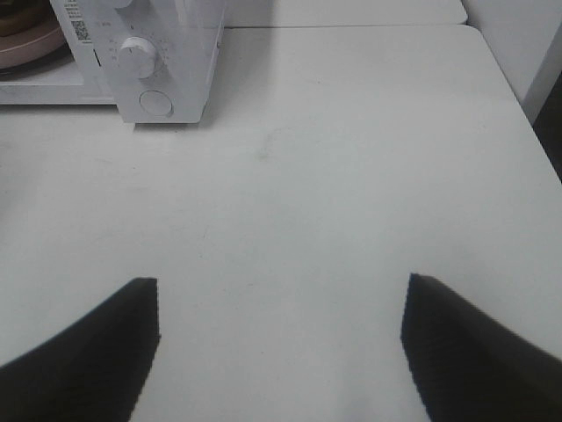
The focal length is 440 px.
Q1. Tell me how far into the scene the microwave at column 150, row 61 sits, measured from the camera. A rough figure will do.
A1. 44 centimeters

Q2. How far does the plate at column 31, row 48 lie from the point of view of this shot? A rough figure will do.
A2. 52 centimeters

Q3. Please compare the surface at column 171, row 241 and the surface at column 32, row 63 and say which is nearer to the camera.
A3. the surface at column 171, row 241

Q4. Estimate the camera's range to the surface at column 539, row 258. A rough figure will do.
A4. 41 centimeters

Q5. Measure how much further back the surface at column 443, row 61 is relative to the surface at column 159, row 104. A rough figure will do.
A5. 13 centimeters

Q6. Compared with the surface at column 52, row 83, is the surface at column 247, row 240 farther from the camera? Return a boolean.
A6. false

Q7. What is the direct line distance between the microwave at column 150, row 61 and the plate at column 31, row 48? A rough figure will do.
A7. 18 centimeters

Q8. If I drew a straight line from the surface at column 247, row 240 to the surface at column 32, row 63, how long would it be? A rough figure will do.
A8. 35 centimeters

